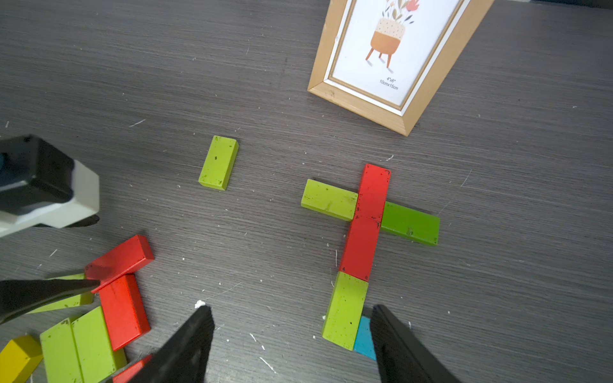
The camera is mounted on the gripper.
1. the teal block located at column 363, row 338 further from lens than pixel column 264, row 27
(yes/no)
no
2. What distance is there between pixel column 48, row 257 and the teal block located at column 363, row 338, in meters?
approx. 0.358 meters
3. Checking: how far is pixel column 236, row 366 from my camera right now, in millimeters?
approx. 207 millimeters
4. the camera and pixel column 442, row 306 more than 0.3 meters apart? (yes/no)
no
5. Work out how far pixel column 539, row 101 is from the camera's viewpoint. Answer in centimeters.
approx. 28.0 centimeters
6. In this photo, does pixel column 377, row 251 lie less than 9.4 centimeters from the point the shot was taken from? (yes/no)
no
